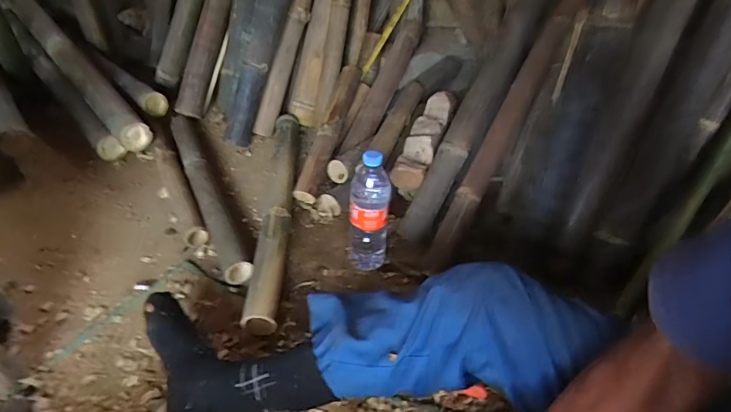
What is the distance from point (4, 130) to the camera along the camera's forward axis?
3.674ft

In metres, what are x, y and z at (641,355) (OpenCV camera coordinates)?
(0.231, 0.125, 0.386)

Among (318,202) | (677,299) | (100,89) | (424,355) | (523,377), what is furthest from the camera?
(100,89)

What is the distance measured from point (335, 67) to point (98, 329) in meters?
0.79

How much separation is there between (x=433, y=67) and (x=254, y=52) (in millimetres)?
498

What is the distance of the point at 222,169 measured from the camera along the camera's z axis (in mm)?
1131

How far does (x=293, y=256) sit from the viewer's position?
90.1 cm

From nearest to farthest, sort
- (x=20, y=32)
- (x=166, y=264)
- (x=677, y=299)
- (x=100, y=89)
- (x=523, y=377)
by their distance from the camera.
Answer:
1. (x=677, y=299)
2. (x=523, y=377)
3. (x=166, y=264)
4. (x=100, y=89)
5. (x=20, y=32)

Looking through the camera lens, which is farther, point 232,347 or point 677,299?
point 232,347

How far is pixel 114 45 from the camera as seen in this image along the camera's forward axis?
146.5 centimetres

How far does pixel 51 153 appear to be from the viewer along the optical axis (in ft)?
3.76

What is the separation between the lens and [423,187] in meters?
0.87

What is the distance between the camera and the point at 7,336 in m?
0.76

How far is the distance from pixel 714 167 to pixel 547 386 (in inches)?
20.38

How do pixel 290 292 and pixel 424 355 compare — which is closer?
pixel 424 355

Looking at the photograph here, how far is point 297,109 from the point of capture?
1240 mm

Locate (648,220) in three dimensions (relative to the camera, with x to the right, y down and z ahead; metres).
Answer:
(0.473, 0.024, 0.769)

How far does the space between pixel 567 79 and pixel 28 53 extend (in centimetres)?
148.4

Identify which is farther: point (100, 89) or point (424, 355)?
point (100, 89)

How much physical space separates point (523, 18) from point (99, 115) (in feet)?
3.25

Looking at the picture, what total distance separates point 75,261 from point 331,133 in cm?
58.1

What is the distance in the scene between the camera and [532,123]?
91.5 cm

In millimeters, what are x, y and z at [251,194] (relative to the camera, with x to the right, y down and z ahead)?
(-258, -25, 1041)
